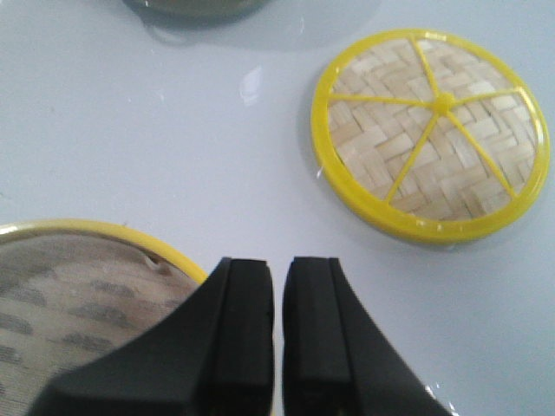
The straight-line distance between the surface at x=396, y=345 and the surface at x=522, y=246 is 14.7 cm.
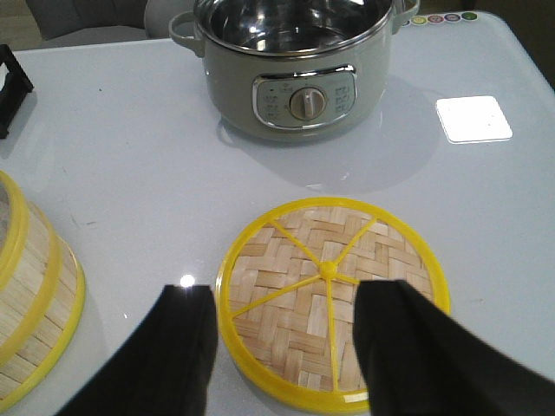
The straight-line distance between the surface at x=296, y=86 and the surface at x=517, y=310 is 31.5 cm.
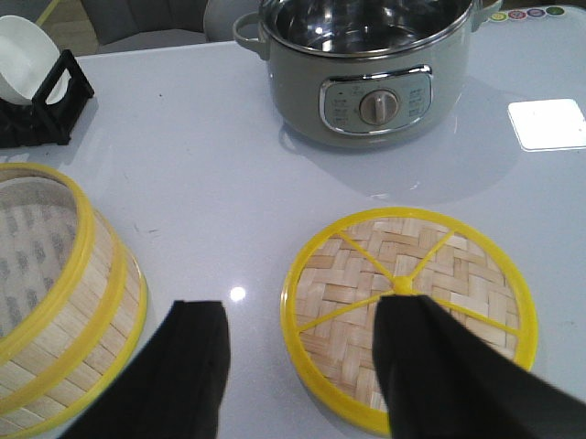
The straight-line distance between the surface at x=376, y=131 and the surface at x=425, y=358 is 43.6 cm.
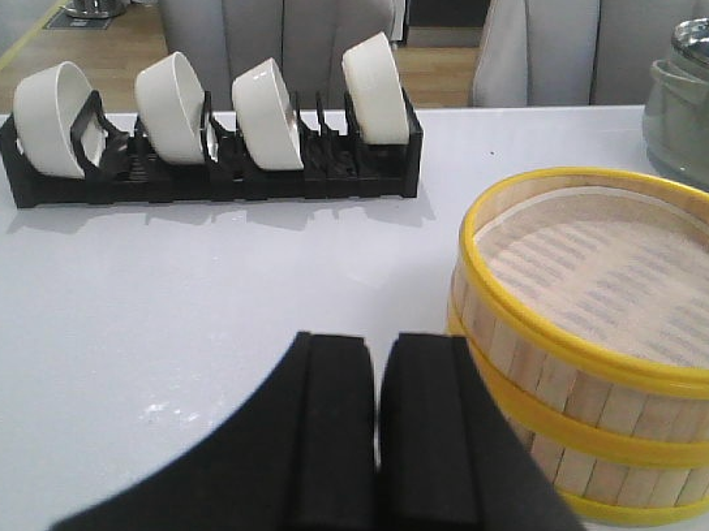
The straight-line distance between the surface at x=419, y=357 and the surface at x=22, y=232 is 60.2 cm.
